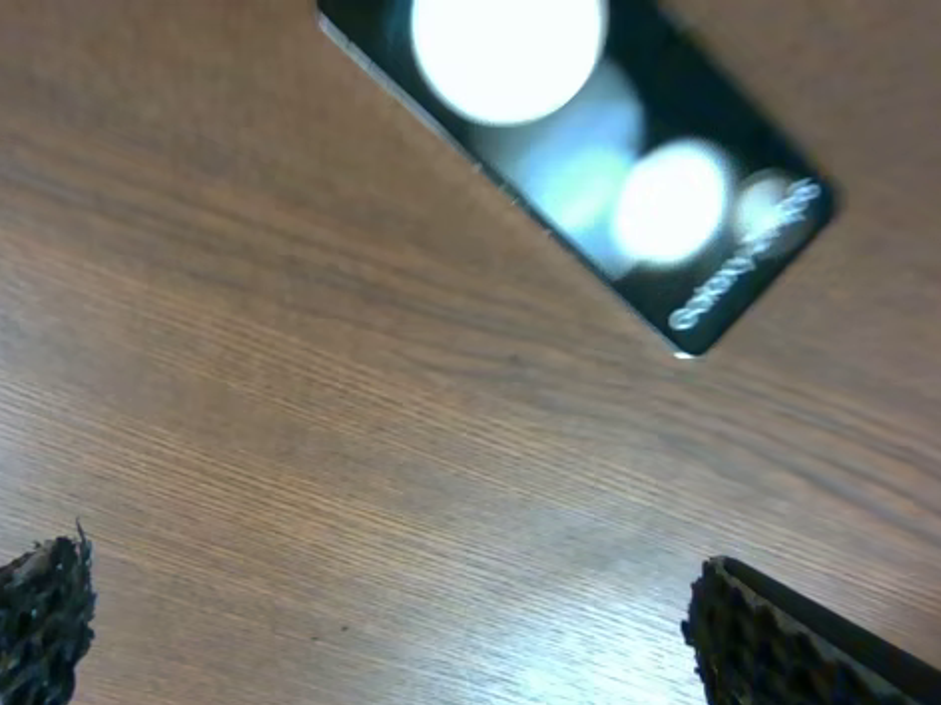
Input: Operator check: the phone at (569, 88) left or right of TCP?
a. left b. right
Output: b
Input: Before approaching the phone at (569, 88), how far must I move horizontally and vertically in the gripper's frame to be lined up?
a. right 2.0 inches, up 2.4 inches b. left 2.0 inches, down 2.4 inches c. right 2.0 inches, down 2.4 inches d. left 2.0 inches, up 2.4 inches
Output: a
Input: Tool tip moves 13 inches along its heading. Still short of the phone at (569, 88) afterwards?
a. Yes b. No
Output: b
